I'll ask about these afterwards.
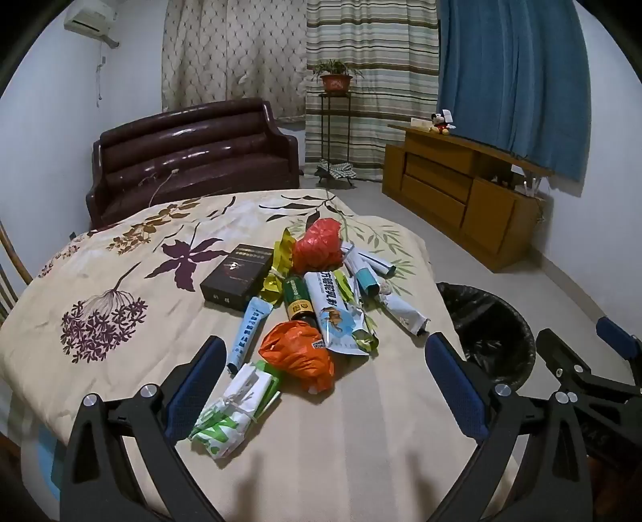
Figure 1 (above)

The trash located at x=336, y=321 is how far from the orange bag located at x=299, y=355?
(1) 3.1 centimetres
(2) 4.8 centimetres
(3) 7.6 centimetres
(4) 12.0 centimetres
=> (2) 4.8 centimetres
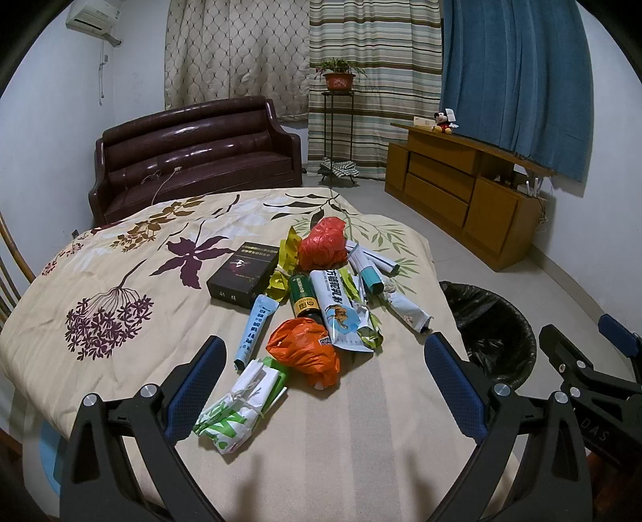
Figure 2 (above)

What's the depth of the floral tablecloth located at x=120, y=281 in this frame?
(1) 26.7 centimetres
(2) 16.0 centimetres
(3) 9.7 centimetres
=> (1) 26.7 centimetres
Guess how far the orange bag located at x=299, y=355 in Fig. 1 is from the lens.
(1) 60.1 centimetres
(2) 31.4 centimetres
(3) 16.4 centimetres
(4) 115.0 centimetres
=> (3) 16.4 centimetres
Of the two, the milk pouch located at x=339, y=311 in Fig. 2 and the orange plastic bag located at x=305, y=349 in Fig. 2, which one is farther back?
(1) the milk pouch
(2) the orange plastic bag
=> (1) the milk pouch
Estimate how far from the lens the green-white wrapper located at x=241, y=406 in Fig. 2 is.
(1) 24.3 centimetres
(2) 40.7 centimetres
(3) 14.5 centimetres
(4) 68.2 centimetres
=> (3) 14.5 centimetres
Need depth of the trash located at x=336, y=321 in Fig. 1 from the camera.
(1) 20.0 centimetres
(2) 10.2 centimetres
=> (1) 20.0 centimetres
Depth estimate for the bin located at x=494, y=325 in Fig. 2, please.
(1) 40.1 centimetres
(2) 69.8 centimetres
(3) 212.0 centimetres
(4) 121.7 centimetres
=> (1) 40.1 centimetres
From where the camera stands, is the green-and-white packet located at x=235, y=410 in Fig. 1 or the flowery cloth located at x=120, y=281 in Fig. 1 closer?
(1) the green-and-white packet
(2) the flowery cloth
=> (1) the green-and-white packet
